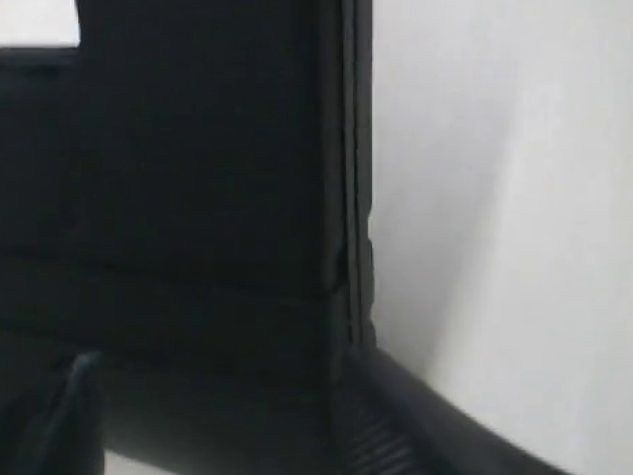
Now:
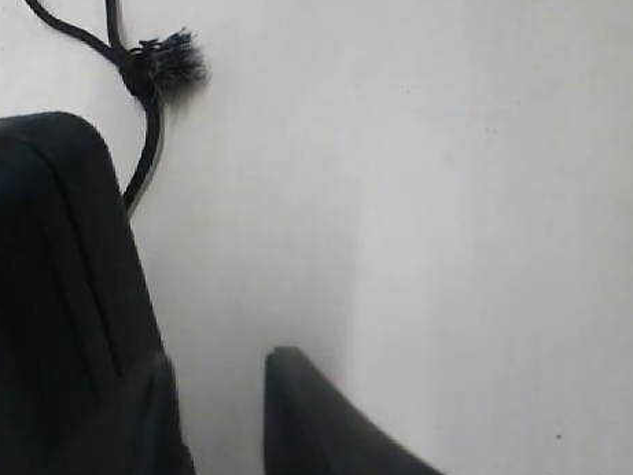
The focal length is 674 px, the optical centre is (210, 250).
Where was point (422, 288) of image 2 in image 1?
[561, 157]
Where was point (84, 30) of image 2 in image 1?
out of view
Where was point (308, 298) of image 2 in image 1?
[444, 165]
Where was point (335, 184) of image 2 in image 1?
[481, 60]
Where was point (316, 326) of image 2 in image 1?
[450, 189]
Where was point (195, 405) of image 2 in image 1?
hidden
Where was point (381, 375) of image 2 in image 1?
[511, 233]
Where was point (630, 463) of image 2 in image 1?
out of view
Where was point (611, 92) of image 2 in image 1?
out of view
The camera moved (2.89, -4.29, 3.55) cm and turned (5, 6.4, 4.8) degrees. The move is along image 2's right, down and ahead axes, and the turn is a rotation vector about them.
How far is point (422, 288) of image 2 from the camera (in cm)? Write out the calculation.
In image 1: (561, 157)
Lens distortion: small
With the camera's turn undone = (561, 157) rotated by (-5, -6.4, -4.8) degrees = (462, 195)
Disparity in y = 195 - 288 = -93 px
Pixels from centre = 195 - 250 = -55 px
Depth = (focal length * move down - pixels from centre * move ahead) / disparity = (674 * (-4.29) - (-55) * 3.55) / (-93) = (-2891.46 - (-195.25)) / (-93) = -2696.21 / (-93) = 29.0 cm
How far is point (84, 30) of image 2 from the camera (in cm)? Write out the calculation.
In image 1: out of view, so can't triangulate
Depth by eye ~ 45.2 cm
